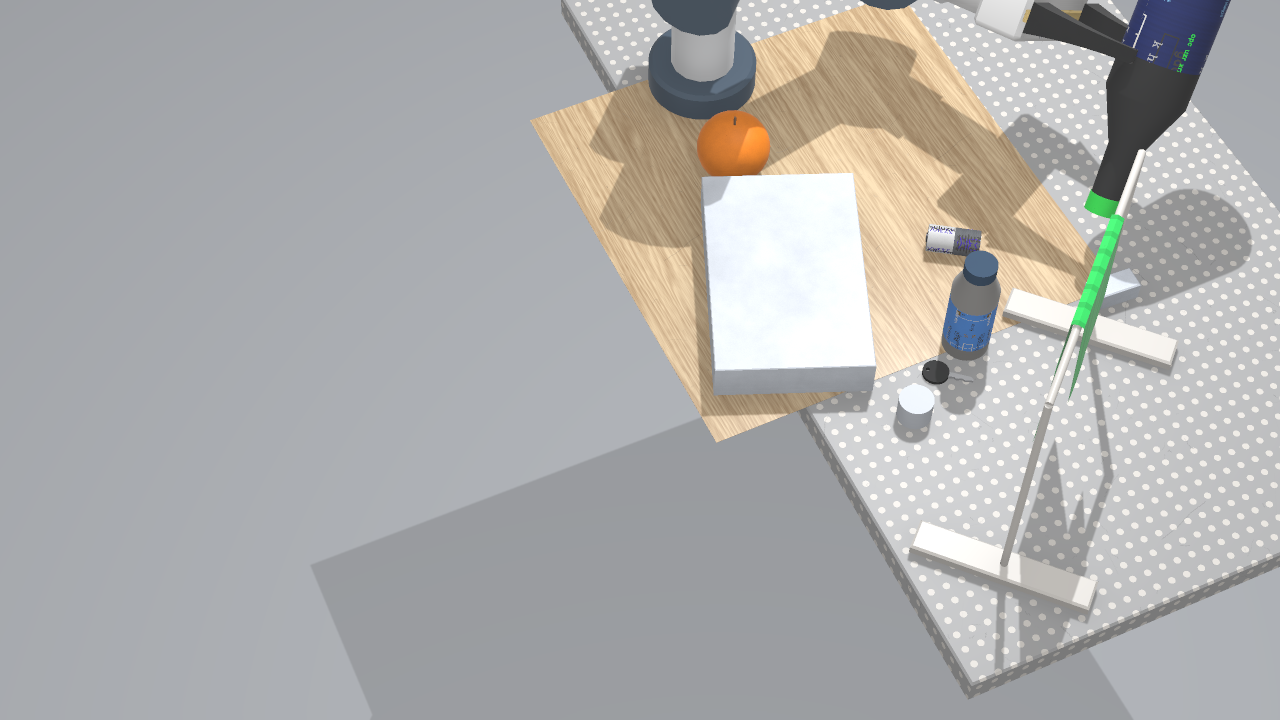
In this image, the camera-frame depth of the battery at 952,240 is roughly 2.0m.
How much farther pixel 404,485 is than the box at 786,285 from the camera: 1.0m.
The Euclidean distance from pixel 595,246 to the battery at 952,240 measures 1.3m.
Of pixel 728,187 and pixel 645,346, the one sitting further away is pixel 645,346.
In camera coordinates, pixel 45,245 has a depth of 3.3m.
